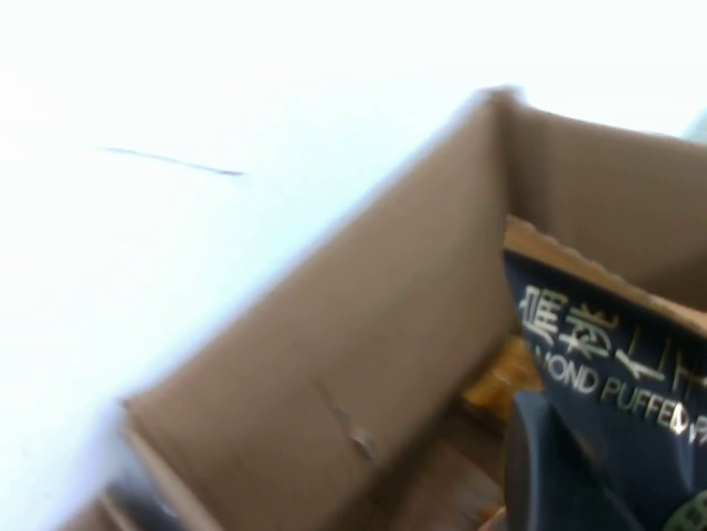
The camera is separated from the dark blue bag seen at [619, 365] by 101 millimeters.
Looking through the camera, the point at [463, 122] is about 416 millimeters away.
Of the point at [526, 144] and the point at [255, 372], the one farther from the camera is the point at [526, 144].
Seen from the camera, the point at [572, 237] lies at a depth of 438 millimeters.
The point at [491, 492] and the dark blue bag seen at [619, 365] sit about 337 millimeters from each other.
